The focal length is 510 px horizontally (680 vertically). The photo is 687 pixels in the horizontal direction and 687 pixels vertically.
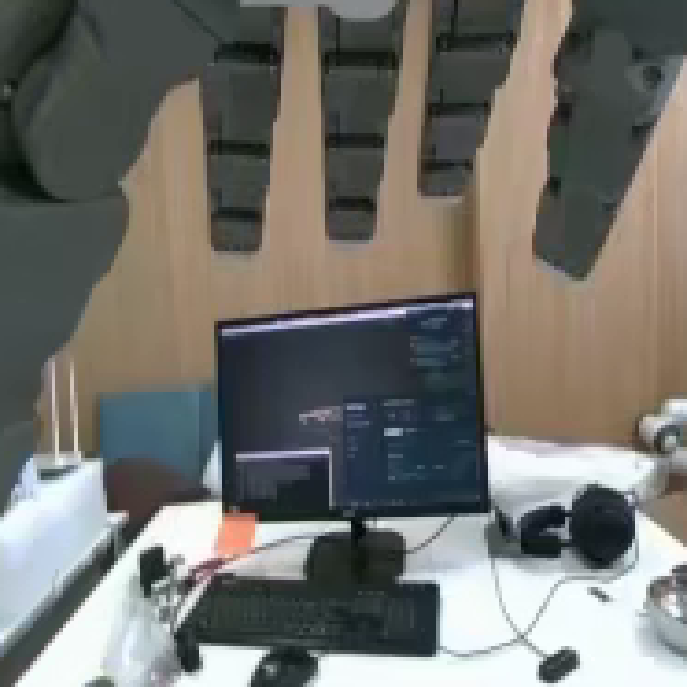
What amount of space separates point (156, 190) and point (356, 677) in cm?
249.0

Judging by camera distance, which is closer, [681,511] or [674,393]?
[681,511]

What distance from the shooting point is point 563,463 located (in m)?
1.076

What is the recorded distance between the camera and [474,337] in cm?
99.9

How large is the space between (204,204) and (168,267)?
0.331 metres

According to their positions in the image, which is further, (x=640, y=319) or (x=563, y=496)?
(x=640, y=319)

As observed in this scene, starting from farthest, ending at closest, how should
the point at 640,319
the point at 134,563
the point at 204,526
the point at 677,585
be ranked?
the point at 640,319 > the point at 204,526 > the point at 134,563 > the point at 677,585

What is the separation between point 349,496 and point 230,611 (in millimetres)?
279

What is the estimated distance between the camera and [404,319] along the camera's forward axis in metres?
1.021

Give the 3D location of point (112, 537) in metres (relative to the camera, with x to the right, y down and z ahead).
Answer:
(-0.618, 0.392, 1.329)

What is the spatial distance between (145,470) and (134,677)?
1508 mm

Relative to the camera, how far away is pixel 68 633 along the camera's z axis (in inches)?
35.24

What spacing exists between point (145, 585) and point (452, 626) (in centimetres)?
60.1

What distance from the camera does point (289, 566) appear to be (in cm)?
104.3

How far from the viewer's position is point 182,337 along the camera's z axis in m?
2.790

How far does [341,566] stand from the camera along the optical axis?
0.998 meters

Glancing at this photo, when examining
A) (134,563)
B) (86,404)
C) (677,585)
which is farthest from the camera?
(86,404)

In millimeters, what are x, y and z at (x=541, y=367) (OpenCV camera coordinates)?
(980, 91, 2525)

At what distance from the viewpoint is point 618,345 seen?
2.531m

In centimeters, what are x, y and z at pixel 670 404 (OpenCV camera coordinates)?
(154.8, 21.9, 240.4)

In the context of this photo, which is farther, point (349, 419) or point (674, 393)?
point (674, 393)

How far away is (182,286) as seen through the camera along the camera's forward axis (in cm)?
277.8

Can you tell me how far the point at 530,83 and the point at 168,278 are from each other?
201.2 cm
